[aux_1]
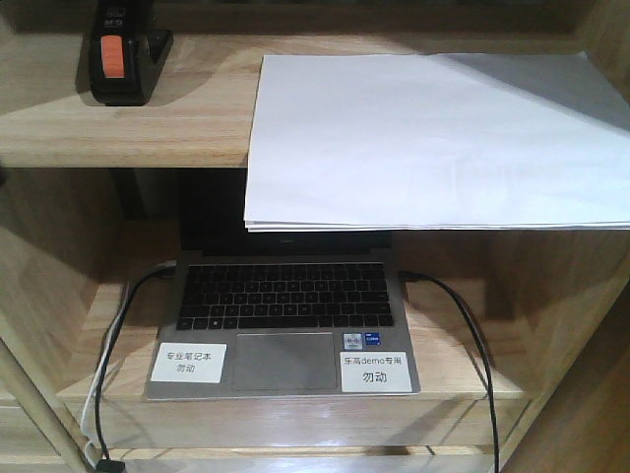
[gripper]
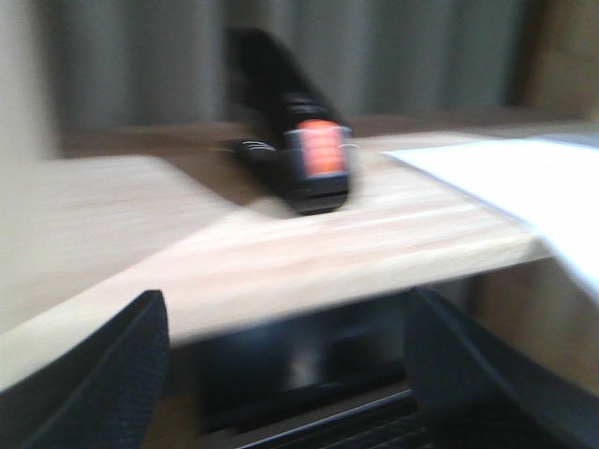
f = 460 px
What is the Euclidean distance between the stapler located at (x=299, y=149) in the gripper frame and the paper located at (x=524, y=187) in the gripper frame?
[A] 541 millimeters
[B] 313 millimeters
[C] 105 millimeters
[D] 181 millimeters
[D] 181 millimeters
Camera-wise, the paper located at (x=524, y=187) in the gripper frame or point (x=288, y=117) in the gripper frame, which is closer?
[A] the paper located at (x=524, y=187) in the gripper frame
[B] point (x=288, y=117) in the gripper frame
[B] point (x=288, y=117) in the gripper frame
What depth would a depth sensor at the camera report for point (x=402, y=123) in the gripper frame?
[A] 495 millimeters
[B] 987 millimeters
[A] 495 millimeters
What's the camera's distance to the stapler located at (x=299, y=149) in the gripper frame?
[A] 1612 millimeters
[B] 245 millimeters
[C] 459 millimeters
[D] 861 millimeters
[B] 245 millimeters
